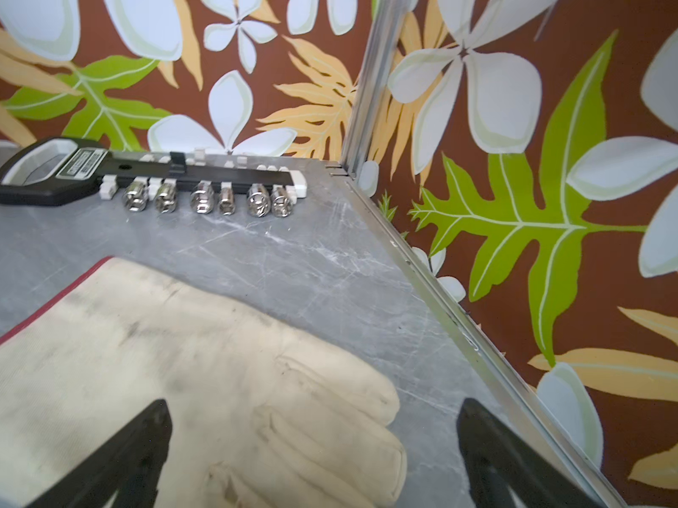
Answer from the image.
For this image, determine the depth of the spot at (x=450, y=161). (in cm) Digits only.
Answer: 36.9
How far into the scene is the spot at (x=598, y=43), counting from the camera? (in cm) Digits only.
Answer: 23.5
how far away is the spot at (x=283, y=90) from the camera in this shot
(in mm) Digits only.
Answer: 436
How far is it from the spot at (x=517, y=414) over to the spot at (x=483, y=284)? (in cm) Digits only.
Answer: 13.9
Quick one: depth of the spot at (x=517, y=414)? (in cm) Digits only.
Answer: 23.5
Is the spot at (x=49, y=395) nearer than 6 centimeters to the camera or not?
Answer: no
